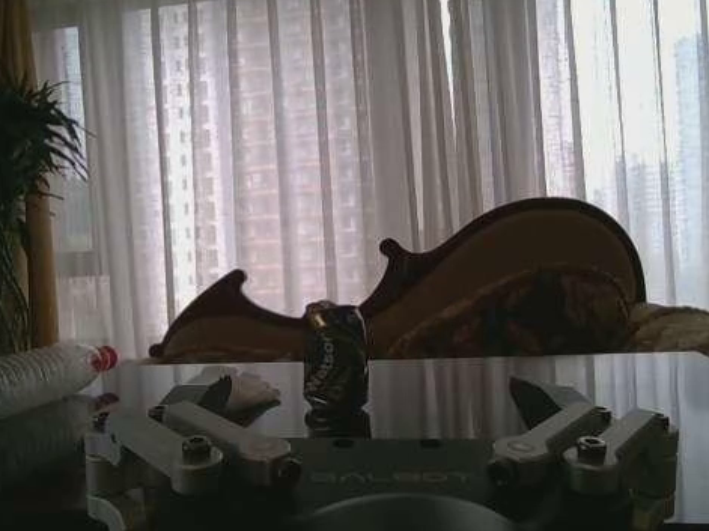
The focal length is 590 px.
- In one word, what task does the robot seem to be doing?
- Grasping
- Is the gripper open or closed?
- The gripper is open.
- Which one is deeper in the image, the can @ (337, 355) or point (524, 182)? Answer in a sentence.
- The farther one is point (524, 182).
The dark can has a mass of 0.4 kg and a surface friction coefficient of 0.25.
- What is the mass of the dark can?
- 0.4 kg
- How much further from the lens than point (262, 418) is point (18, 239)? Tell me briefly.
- 1.74 m behind.
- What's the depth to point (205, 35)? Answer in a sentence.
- It's 2.68 m away.
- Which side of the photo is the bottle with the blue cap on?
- Left, but its cap is red.
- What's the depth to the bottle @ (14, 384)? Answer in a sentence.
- It's 0.58 m away.
